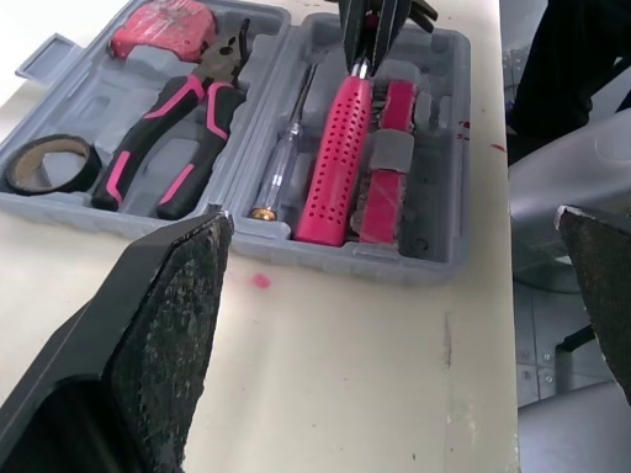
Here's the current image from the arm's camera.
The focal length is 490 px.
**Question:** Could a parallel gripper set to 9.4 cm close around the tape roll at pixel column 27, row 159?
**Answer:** yes

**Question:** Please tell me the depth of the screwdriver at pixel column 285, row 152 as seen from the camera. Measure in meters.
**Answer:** 0.261

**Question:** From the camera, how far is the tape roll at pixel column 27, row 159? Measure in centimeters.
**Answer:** 24.2

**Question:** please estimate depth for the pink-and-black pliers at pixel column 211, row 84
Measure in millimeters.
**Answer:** 289

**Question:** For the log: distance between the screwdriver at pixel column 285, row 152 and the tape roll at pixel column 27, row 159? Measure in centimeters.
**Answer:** 13.0

